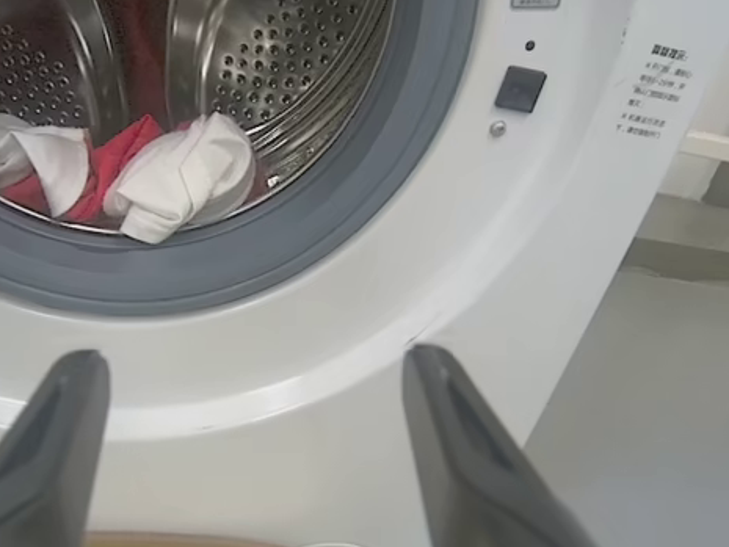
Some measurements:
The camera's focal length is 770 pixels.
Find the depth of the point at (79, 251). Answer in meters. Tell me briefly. Looks like 0.421 m.
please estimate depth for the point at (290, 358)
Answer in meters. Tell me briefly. Its depth is about 0.462 m.
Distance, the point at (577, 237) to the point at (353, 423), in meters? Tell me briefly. About 0.172 m apart.
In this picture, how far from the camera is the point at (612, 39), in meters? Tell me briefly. The camera is 0.400 m from the point at (612, 39).
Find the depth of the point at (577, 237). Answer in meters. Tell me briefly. 0.449 m from the camera.
